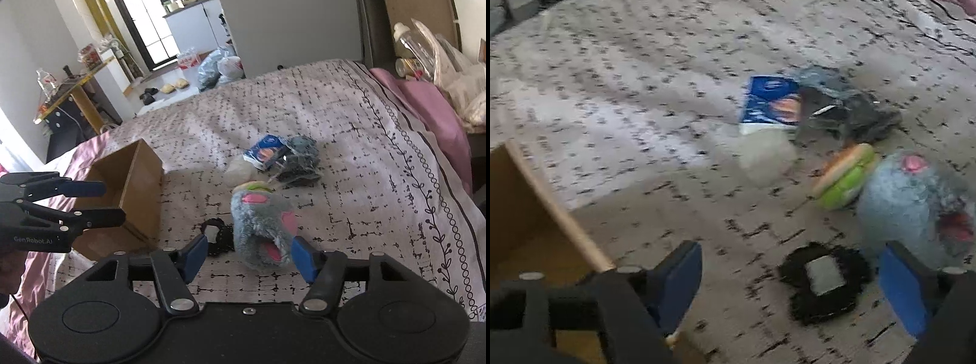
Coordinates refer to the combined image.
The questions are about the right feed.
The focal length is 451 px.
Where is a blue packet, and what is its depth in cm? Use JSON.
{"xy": [768, 106], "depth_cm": 40.9}
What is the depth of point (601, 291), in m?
0.087
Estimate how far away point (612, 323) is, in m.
0.075
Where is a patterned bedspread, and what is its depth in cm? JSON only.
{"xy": [654, 78], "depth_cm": 46.8}
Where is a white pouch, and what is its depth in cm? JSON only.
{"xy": [765, 153], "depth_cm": 36.2}
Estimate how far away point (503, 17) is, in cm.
128.8
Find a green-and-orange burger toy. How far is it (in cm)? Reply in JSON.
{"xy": [847, 175], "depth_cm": 31.5}
